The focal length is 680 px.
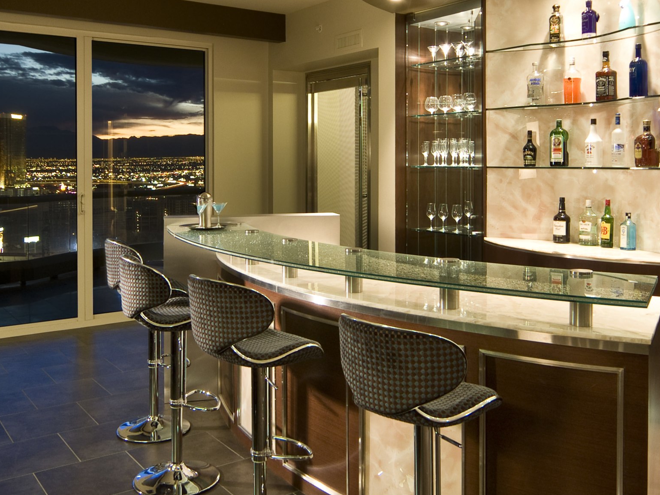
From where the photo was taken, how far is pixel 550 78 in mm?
4679

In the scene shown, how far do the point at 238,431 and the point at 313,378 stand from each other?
939 millimetres

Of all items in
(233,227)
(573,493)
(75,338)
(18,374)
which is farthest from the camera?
(75,338)

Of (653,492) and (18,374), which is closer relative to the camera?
(653,492)

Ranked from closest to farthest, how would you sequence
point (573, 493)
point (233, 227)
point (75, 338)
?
point (573, 493), point (233, 227), point (75, 338)

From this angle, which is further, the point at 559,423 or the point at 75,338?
the point at 75,338

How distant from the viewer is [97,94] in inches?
256

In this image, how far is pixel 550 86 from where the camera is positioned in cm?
469

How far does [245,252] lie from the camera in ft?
10.1

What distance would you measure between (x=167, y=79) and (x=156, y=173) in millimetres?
963

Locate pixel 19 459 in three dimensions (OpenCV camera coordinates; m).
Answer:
(-1.60, 1.09, 3.58)

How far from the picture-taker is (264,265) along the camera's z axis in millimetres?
3576

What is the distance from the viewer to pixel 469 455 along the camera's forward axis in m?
2.47

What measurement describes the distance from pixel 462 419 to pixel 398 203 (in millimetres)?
3702

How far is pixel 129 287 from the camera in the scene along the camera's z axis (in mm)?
3380

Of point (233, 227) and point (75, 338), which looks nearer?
point (233, 227)

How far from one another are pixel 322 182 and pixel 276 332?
4196mm

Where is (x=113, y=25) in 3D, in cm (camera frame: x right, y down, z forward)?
(-205, -210, 638)

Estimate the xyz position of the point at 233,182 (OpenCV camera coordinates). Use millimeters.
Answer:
(-1027, -691, 7225)

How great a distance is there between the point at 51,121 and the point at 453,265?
4958 millimetres

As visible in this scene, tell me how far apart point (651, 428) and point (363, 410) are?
3.53 ft

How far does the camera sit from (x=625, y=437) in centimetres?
217

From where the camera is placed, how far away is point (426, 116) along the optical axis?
542 centimetres
